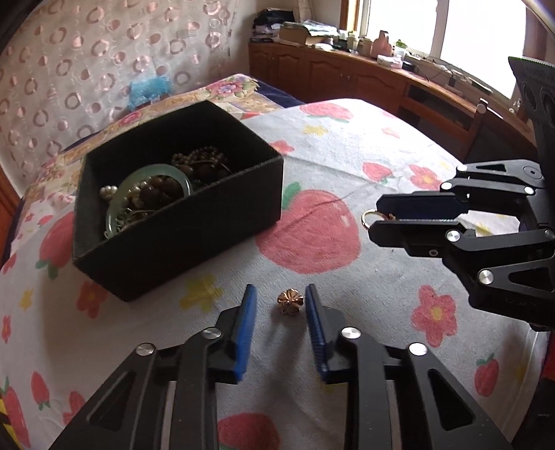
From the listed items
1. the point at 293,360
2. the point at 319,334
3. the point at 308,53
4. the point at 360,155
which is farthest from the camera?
the point at 308,53

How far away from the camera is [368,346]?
66mm

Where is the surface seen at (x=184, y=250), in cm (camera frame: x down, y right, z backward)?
(1.4, -5.4, -12.2)

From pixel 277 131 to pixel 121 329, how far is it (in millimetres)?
248

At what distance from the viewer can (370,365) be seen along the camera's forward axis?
0.056 meters

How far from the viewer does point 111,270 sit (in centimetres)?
9.3

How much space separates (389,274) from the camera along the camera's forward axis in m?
0.138

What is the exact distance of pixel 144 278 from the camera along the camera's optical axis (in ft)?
0.376

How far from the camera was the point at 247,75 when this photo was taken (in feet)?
6.023

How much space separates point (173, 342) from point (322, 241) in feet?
0.389

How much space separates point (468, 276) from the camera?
0.067m

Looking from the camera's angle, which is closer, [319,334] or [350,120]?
[319,334]

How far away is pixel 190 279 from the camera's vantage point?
0.440ft

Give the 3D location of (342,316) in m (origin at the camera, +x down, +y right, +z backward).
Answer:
(0.040, 0.028, -0.089)

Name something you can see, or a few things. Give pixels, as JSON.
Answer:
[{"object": "window", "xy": [445, 24]}]

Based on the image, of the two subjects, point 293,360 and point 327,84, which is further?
point 327,84

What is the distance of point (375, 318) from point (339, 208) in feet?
0.293

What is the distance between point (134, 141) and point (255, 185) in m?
0.134
